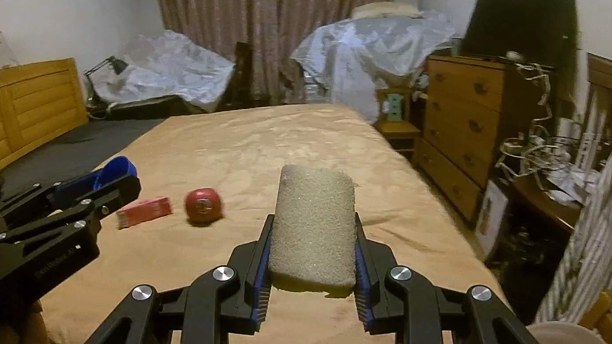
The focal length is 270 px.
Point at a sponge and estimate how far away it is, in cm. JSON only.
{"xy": [313, 233], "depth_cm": 9.9}
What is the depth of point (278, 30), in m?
2.415
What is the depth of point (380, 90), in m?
2.018
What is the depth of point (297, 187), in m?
0.113
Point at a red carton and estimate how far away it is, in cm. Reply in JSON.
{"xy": [143, 211], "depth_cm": 49.2}
